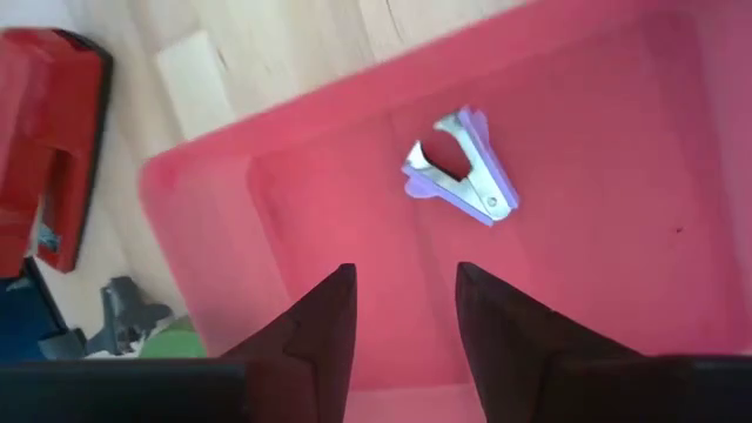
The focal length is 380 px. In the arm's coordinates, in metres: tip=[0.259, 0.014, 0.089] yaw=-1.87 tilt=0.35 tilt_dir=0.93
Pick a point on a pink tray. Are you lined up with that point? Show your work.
Pink tray: pixel (611, 235)
Spot straight below the gripper: (455, 206)
Error right in the picture ~ 0.074 m
Error up in the picture ~ -0.010 m
Picture right, in the arm's axes = (cos(yaw), sin(yaw)) = (cos(-1.87), sin(-1.87)) = (-0.295, -0.956)
Picture up, in the arm's axes = (-sin(yaw), cos(yaw)) = (0.956, -0.295)
Move = error right * picture right + error up * picture up = 0.074 * (-0.295, -0.956) + (-0.010) * (0.956, -0.295) = (-0.031, -0.068) m
New position = tip + move = (0.259, 0.014) + (-0.031, -0.068) = (0.228, -0.054) m
Length of the move = sqrt((-0.031)**2 + (-0.068)**2) = 0.075 m
Lined up (within 0.02 m)? 0.075 >= 0.02, so no
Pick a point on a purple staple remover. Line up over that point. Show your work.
Purple staple remover: pixel (481, 187)
Spot straight below the gripper: (455, 206)
Error right in the picture ~ 0.014 m
Error up in the picture ~ 0.013 m
Picture right, in the arm's axes = (cos(yaw), sin(yaw)) = (cos(-1.87), sin(-1.87)) = (-0.295, -0.956)
Picture up, in the arm's axes = (-sin(yaw), cos(yaw)) = (0.956, -0.295)
Move = error right * picture right + error up * picture up = 0.014 * (-0.295, -0.956) + 0.013 * (0.956, -0.295) = (0.008, -0.017) m
New position = tip + move = (0.259, 0.014) + (0.008, -0.017) = (0.267, -0.003) m
Length of the move = sqrt(0.008**2 + (-0.017)**2) = 0.019 m
Lined up before the move (within 0.02 m)? 0.019 < 0.02, so yes
